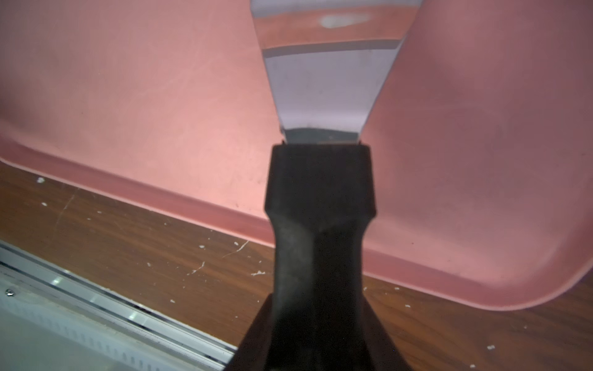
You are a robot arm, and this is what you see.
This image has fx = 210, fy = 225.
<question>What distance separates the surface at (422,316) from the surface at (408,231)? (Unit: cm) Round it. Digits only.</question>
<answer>7</answer>
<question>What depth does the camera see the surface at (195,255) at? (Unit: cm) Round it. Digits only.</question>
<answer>17</answer>
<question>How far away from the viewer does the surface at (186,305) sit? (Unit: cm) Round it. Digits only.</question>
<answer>19</answer>
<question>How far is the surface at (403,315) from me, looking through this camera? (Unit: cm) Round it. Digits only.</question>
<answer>15</answer>
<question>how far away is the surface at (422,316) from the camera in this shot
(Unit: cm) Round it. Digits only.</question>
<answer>15</answer>
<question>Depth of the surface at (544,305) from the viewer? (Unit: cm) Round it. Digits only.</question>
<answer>13</answer>
